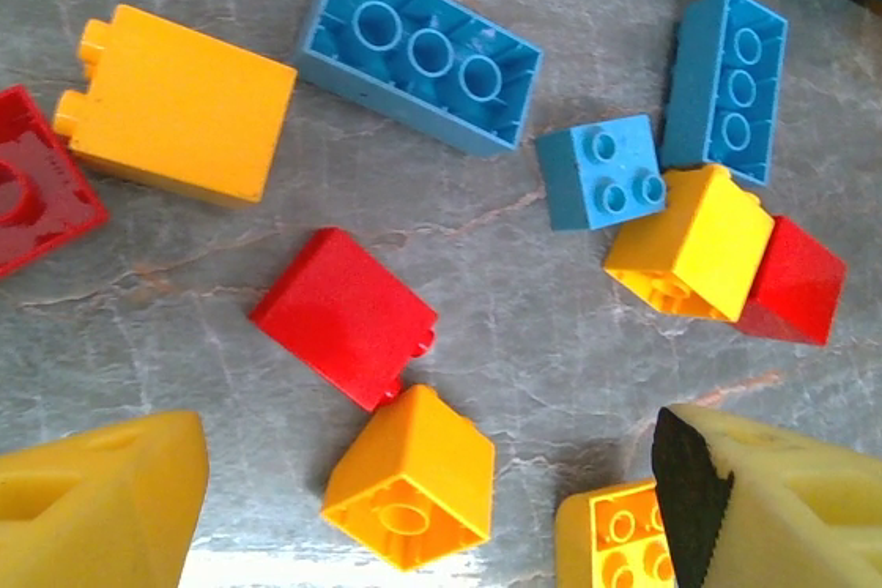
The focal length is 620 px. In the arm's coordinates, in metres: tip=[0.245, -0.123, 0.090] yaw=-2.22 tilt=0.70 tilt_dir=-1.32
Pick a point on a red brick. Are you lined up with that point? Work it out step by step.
Red brick: pixel (344, 312)
Where the gripper would land if lowered vertically: (305, 371)
Offset right in the picture ≈ 0.010 m
Offset up in the picture ≈ 0.014 m
Picture right, in the arm's axes = (cos(yaw), sin(yaw)) = (cos(-2.22), sin(-2.22)) = (-0.605, -0.797)
Picture up, in the arm's axes = (-sin(yaw), cos(yaw)) = (0.797, -0.605)
Move = offset right × picture right + offset up × picture up = 0.010 × (-0.605, -0.797) + 0.014 × (0.797, -0.605) = (0.005, -0.016) m
Target = tip + move = (0.245, -0.123) + (0.005, -0.016) = (0.250, -0.139) m
Length of the move = √(0.005² + (-0.016)²) = 0.017 m
Lined up (within 0.02 m)? 0.017 < 0.02, so yes
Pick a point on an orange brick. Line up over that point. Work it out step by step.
Orange brick: pixel (410, 478)
Where the gripper would land if lowered vertically: (305, 371)
Offset right in the picture ≈ 0.020 m
Offset up in the picture ≈ -0.025 m
Picture right, in the arm's axes = (cos(yaw), sin(yaw)) = (cos(-2.22), sin(-2.22)) = (-0.605, -0.797)
Picture up, in the arm's axes = (-sin(yaw), cos(yaw)) = (0.797, -0.605)
Move = offset right × picture right + offset up × picture up = 0.020 × (-0.605, -0.797) + (-0.025) × (0.797, -0.605) = (-0.032, -0.001) m
Target = tip + move = (0.245, -0.123) + (-0.032, -0.001) = (0.213, -0.124) m
Length of the move = √((-0.032)² + (-0.001)²) = 0.032 m
Lined up before moving (within 0.02 m)? 0.032 ≥ 0.02, so no
